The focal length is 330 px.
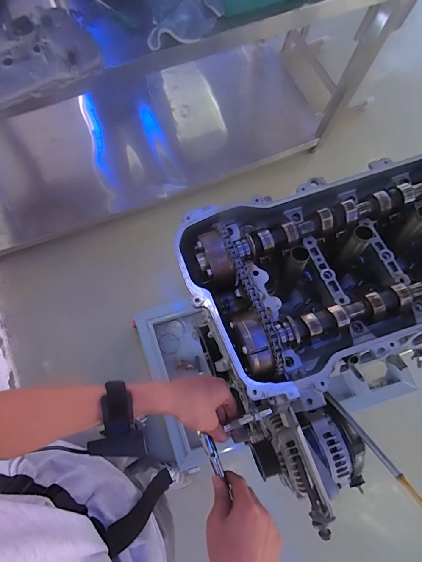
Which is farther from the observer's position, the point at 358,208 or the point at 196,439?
the point at 196,439

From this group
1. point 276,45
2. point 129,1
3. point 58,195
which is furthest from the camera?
point 276,45

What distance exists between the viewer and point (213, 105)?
160.4 cm

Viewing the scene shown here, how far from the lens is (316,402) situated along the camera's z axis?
38.7 centimetres

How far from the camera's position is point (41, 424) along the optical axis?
13.11 inches

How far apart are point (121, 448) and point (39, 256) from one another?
54.03 inches

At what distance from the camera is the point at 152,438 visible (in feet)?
3.952

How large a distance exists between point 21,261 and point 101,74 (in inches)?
37.51

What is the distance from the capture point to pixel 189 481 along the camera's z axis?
1.185 m

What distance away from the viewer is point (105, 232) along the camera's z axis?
62.03 inches

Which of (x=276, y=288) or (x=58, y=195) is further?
(x=58, y=195)

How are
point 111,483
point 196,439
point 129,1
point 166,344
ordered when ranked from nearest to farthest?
point 111,483, point 129,1, point 196,439, point 166,344

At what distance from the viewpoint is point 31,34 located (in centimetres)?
83.0

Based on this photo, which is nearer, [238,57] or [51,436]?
[51,436]

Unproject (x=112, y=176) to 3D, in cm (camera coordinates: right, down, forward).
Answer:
(-49.6, -50.5, 160.2)

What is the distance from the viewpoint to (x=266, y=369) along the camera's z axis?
396 mm

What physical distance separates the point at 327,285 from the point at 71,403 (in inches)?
14.30

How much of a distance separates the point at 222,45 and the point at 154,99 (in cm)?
77.4

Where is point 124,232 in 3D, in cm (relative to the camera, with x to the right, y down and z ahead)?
(-43.6, -23.1, 159.5)

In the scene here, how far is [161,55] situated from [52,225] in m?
0.851

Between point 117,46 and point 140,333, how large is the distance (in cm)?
94.5

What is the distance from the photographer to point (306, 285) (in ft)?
1.727

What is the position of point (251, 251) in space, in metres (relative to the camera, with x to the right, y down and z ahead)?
(0.054, -0.039, 0.478)
